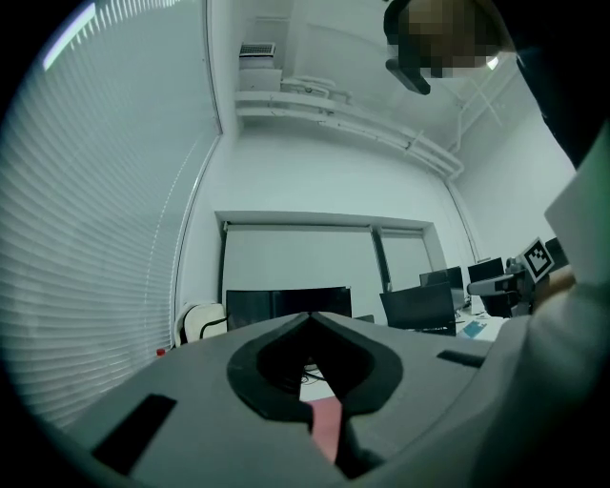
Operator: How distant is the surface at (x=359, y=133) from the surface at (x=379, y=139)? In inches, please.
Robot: 11.3 in
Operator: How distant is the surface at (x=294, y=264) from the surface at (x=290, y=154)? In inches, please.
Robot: 42.2 in
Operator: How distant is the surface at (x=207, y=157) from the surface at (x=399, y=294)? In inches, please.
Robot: 56.4 in
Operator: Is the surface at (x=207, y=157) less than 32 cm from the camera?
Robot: no
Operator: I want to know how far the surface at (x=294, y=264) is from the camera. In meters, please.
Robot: 1.080 m
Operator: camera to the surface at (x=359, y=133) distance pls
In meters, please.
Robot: 1.367 m
